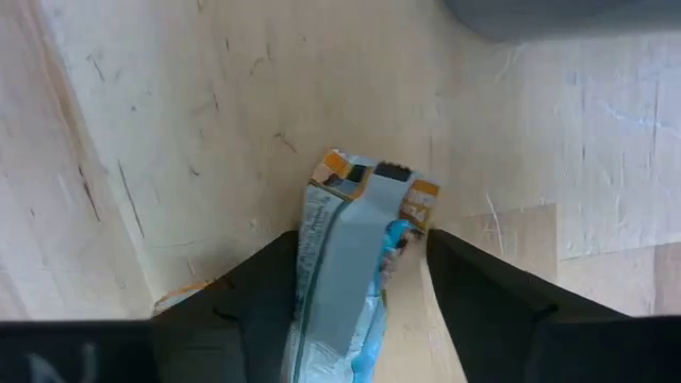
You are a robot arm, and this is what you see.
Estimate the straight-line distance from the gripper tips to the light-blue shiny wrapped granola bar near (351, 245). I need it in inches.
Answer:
Looks like 1.0 inches.
